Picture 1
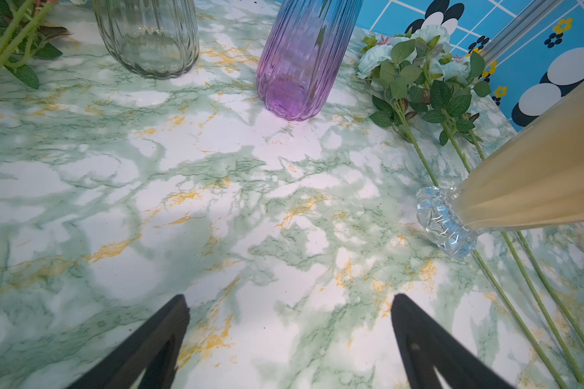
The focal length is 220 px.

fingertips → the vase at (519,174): 231mm
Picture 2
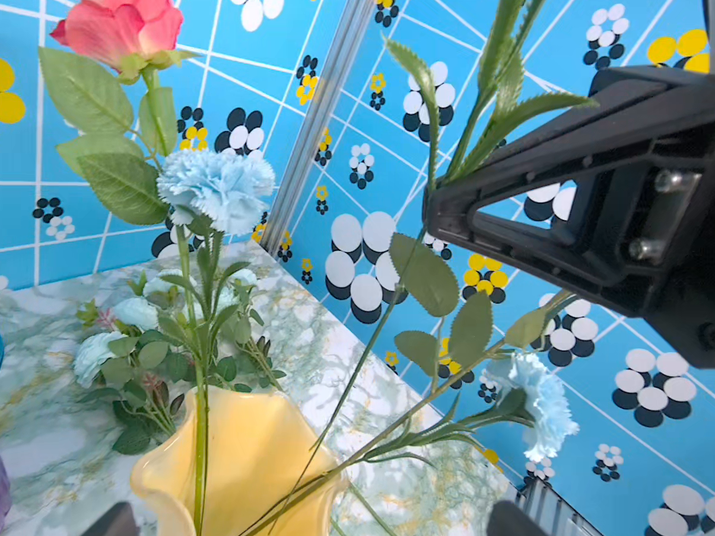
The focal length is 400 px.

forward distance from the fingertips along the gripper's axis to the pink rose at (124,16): 239mm
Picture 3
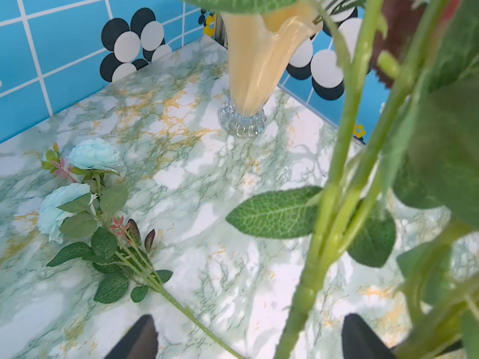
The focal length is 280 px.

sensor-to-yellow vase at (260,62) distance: 394mm
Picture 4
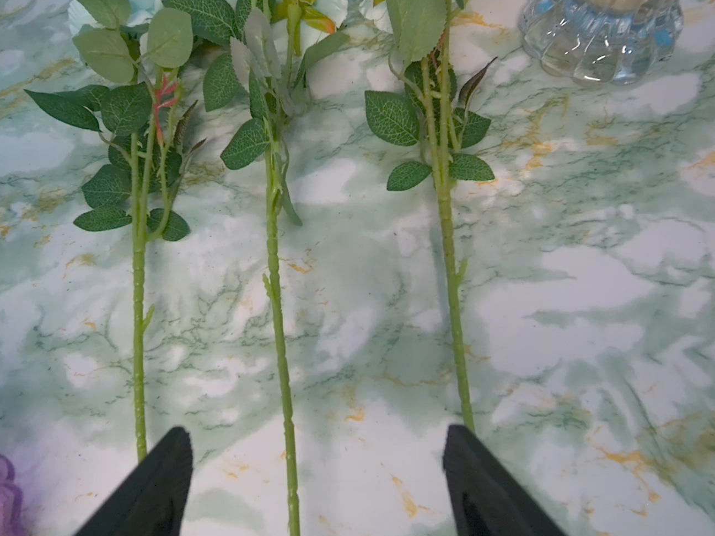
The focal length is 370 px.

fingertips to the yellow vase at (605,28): 287mm
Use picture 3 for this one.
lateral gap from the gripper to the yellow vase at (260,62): 22mm right
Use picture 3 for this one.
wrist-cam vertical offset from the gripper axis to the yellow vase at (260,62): 33mm up
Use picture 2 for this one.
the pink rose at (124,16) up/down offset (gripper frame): 123mm up
